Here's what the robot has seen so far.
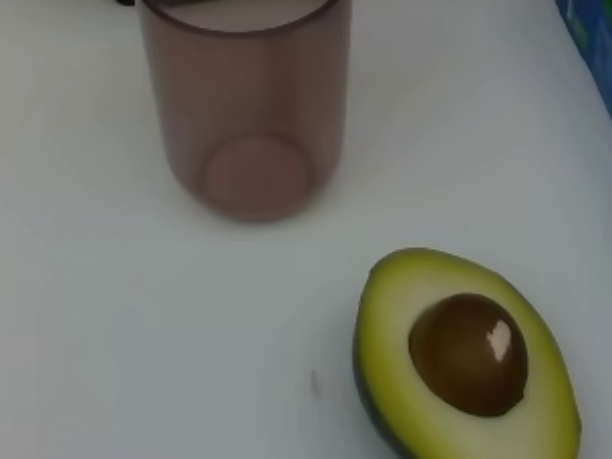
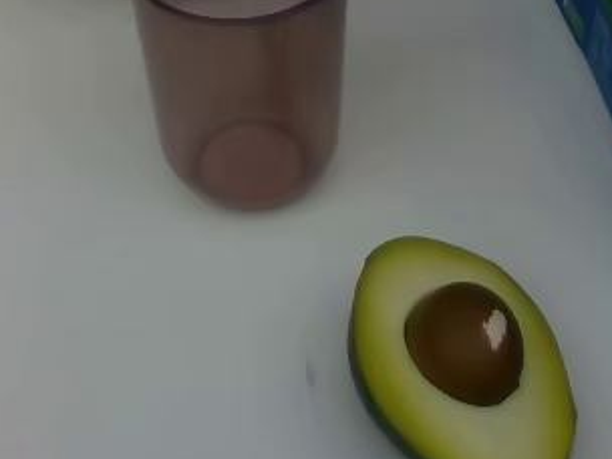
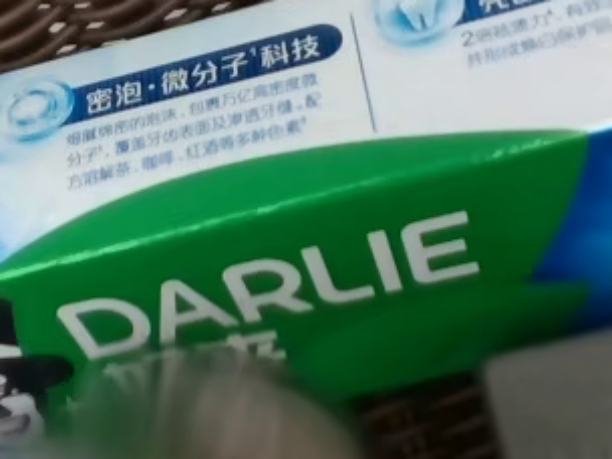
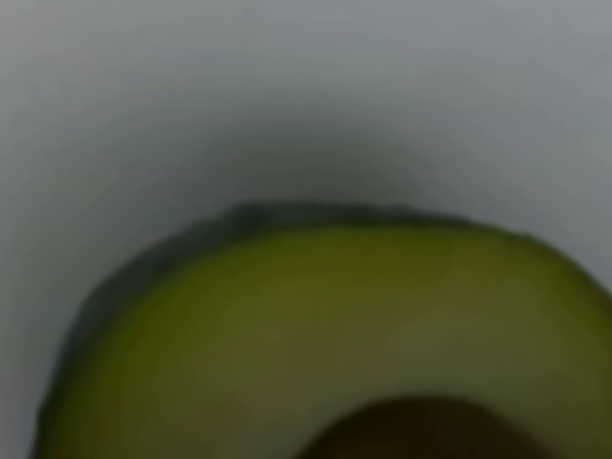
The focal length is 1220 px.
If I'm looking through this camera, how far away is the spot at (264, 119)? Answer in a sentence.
That's 13.8cm.
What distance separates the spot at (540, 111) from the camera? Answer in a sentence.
The camera is 14.1cm from the spot at (540, 111).
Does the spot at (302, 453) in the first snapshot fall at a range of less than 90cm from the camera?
yes
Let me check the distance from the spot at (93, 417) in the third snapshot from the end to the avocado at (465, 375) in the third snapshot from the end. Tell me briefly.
Looks like 12.2cm.
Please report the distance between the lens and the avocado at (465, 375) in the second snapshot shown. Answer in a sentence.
That's 35.9cm.
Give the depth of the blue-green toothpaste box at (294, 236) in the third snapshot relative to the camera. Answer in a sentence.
It's 18.5cm away.
